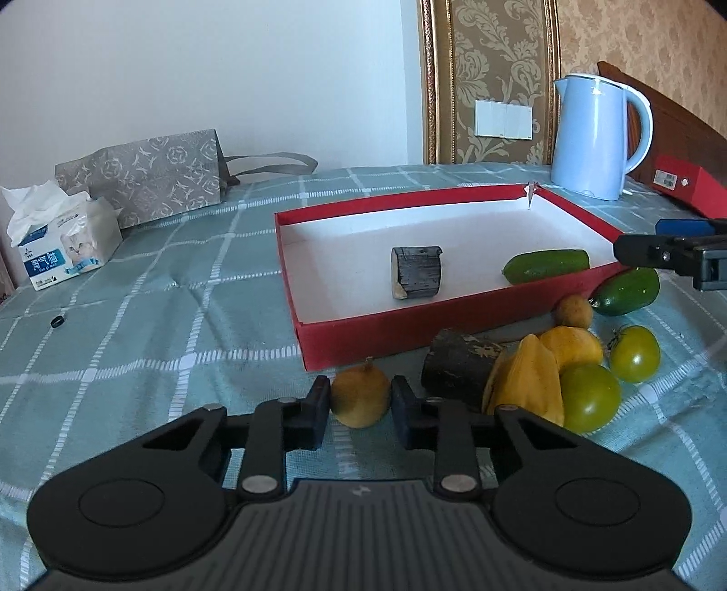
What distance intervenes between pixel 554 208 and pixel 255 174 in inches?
22.03

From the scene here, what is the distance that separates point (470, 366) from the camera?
148 mm

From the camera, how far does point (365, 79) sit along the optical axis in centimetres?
66.9

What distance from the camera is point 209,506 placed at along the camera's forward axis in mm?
50

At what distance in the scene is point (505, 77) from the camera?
63.3 cm

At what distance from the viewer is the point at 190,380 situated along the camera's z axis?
183mm

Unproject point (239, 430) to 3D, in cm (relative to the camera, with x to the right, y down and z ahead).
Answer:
(-3.6, 3.8, 9.2)

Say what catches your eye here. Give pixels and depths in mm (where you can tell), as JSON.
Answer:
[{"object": "starfruit", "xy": [527, 384], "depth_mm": 126}, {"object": "red box", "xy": [686, 187]}, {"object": "dark cut stub", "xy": [417, 272], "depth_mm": 220}, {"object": "red tray", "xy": [409, 330], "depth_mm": 186}, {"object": "yellow fruit", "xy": [573, 346], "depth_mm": 158}, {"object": "small round yellow-brown fruit", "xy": [360, 394], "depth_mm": 139}]

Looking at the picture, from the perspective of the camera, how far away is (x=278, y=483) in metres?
0.061

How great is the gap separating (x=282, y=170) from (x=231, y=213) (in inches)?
8.64

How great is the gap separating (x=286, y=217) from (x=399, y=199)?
11.9cm

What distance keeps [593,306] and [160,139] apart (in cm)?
55.7

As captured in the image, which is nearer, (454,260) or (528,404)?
(528,404)

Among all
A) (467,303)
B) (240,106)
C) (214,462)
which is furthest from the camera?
(240,106)

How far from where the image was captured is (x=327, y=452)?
14.3 centimetres

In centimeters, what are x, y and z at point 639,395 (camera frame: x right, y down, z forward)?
(17.0, 5.6, 14.8)

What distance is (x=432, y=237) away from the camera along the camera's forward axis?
0.325m

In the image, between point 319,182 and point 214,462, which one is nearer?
point 214,462
